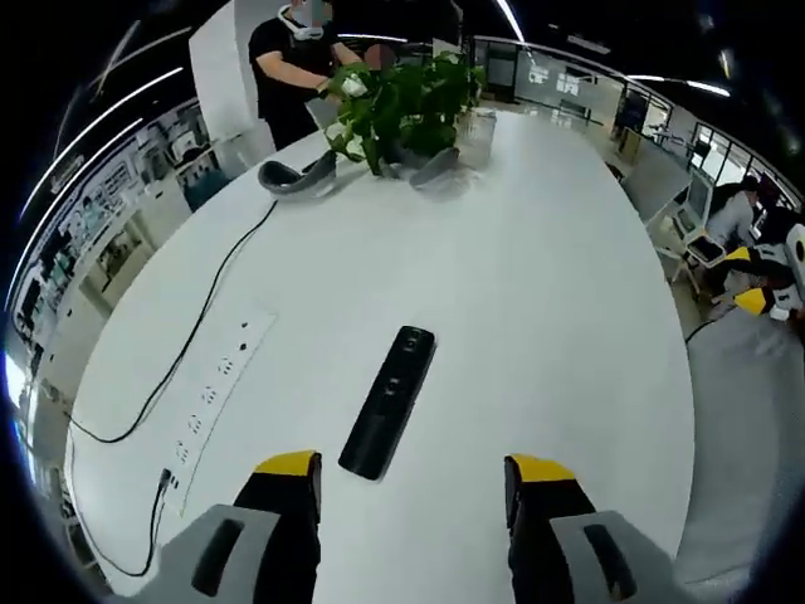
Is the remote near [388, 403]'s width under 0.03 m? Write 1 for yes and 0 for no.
0
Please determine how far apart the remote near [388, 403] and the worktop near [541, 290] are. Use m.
Around 0.227 m
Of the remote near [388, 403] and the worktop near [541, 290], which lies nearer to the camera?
The remote
